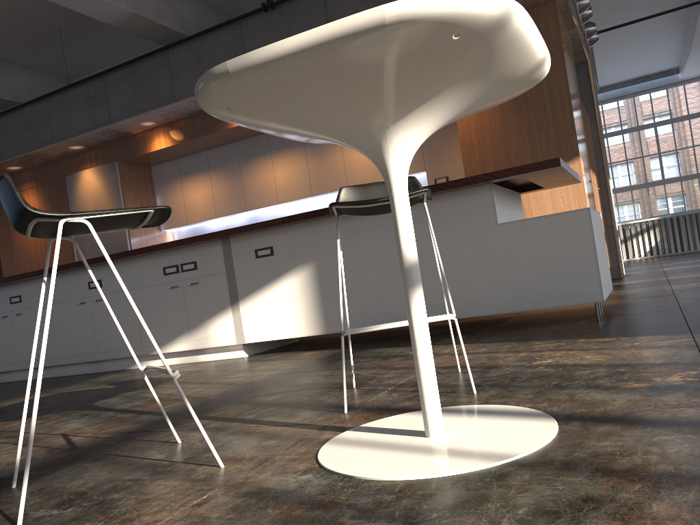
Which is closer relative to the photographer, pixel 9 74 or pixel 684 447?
pixel 684 447

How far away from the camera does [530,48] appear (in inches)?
54.9

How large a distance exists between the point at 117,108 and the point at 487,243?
17.4 feet

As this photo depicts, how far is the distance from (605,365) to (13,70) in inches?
339

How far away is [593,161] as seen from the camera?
711 cm

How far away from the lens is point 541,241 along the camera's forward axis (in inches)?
142

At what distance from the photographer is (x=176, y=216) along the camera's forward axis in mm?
8147

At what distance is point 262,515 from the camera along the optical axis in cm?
121

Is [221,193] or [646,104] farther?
[646,104]

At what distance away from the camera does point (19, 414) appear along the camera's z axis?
330 centimetres

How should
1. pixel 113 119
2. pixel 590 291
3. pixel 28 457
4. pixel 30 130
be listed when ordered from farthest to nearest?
1. pixel 30 130
2. pixel 113 119
3. pixel 590 291
4. pixel 28 457

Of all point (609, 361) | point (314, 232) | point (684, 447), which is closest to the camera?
point (684, 447)

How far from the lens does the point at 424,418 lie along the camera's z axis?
158 cm

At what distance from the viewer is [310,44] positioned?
1215 mm

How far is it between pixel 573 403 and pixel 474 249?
213cm

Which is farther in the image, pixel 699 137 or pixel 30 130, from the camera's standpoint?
pixel 699 137

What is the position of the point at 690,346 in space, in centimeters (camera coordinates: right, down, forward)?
(119, 27, 229)

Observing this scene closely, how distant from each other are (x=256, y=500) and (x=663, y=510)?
2.62 feet

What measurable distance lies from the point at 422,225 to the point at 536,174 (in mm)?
770

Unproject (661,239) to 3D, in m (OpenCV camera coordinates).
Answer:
(6.29, -0.80, 13.34)

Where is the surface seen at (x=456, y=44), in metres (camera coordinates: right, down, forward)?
(0.17, -0.47, 1.24)

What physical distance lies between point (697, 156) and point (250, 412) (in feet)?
44.7

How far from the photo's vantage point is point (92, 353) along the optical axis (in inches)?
205
